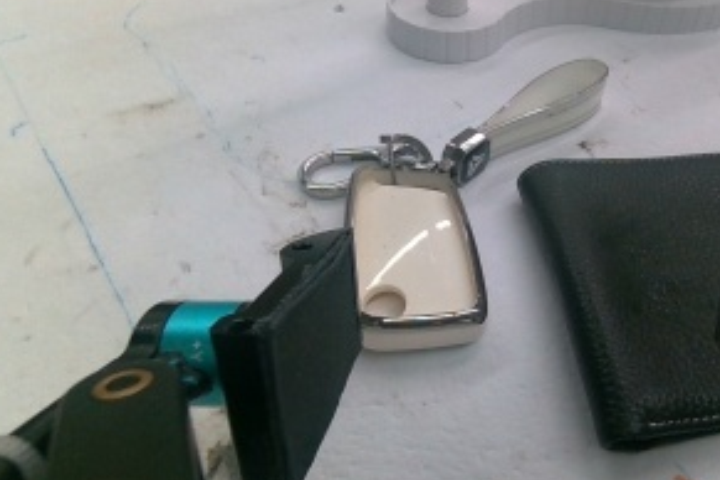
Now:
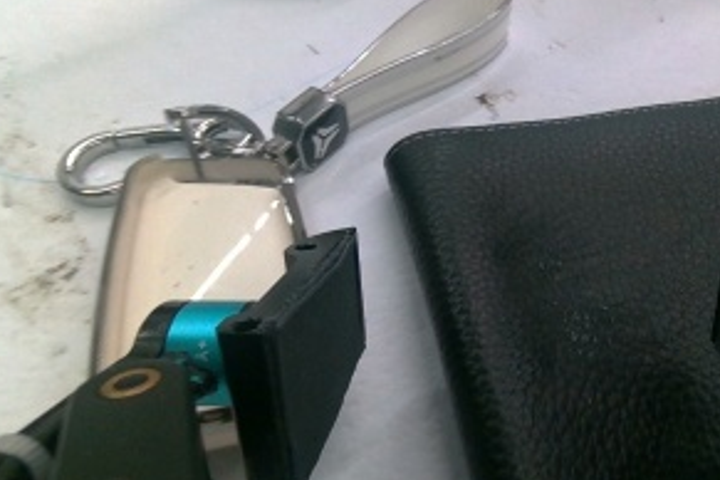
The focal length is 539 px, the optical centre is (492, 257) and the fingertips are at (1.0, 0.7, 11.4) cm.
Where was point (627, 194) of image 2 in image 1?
[693, 211]
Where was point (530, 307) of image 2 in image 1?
[624, 276]
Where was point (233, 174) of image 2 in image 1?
[416, 182]
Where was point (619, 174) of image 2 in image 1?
[688, 197]
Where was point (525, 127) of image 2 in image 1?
[619, 162]
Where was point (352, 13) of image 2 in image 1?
[486, 81]
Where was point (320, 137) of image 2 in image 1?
[473, 162]
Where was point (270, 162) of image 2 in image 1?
[440, 175]
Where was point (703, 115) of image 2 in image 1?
out of view
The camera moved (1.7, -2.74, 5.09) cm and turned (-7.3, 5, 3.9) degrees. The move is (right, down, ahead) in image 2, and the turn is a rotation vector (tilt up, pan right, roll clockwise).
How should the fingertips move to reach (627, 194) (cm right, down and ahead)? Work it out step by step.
In image 1: (693, 211)
Lens distortion: small
With the camera's turn undone = (693, 211) rotated by (7.3, -5, -3.9) degrees = (639, 131)
Shift in y = 131 − 194 = -63 px
Pixels from centre = 131 − 257 = -126 px
Depth = (focal length × move down − pixels from centre × move ahead) ÷ shift = (539 × (-2.74) − (-126) × 5.09) ÷ (-63) = (-1476.86 − (-641.34)) ÷ (-63) = -835.52 ÷ (-63) = 13.3 cm
Right of the camera = (x − centre x) × depth ÷ focal length = (627 − 492) × 13.3 ÷ 539 = 3.3 cm
Down from the camera = (y − centre y) × depth ÷ focal length = (194 − 257) × 13.3 ÷ 539 = -1.6 cm
Offset = (right, down, depth) − fingertips = (3.3, -1.6, 13.3) − (1.0, 0.7, 11.4) = (2.3, -2.3, 1.9) cm
Between the fingers? no
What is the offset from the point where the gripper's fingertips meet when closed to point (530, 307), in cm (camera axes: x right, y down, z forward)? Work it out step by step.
In image 1: (624, 276)
Lens distortion: small
With the camera's turn undone = (624, 276) rotated by (7.3, -5, -3.9) degrees = (574, 200)
Shift in y = 200 − 307 = -107 px
Pixels from centre = 200 − 257 = -57 px
Depth = (focal length × move down − pixels from centre × move ahead) ÷ shift = (539 × (-2.74) − (-57) × 5.09) ÷ (-107) = (-1476.86 − (-290.13)) ÷ (-107) = -1186.73 ÷ (-107) = 11.1 cm
Right of the camera = (x − centre x) × depth ÷ focal length = (530 − 492) × 11.1 ÷ 539 = 0.8 cm
Down from the camera = (y − centre y) × depth ÷ focal length = (307 − 257) × 11.1 ÷ 539 = 1.0 cm
Offset = (right, down, depth) − fingertips = (0.8, 1.0, 11.1) − (1.0, 0.7, 11.4) = (-0.2, 0.3, -0.3) cm
Between the fingers? yes
